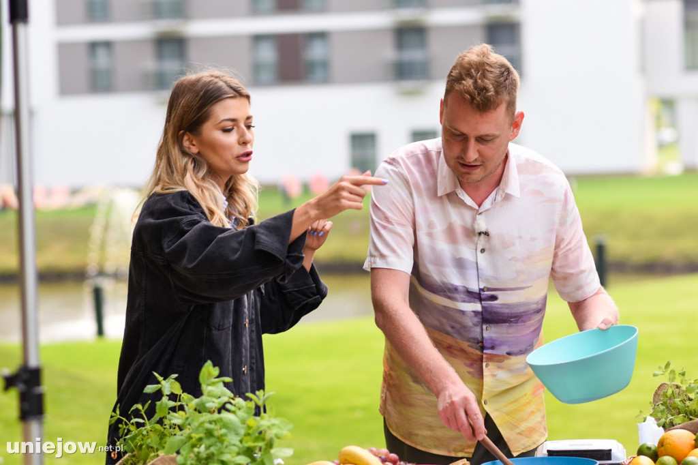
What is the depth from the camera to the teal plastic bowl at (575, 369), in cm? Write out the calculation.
Edges: (527, 363), (638, 336)
Real size across the view ~ 22.8 cm
Apparent size = sqrt((638 - 527)**2 + (363 - 336)**2) = 114 px
Focal length ~ 1750 px
Distance from the camera = focal length * real size / apparent size = 1750 * 22.8 / 114 = 350.0 cm
